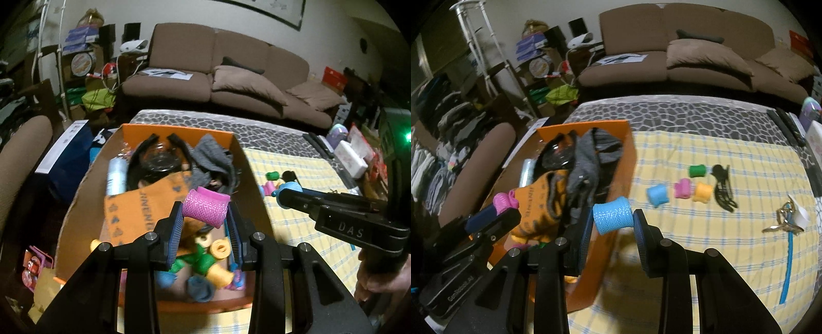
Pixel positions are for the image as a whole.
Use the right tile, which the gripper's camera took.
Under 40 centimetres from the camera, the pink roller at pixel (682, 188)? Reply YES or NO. YES
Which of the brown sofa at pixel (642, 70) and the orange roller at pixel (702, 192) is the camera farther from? the brown sofa
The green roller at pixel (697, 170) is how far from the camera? around 25.5 centimetres
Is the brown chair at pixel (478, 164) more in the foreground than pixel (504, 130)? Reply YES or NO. YES
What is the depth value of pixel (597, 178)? around 21.4 centimetres
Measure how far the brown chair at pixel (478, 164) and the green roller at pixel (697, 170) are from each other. around 87.0 centimetres
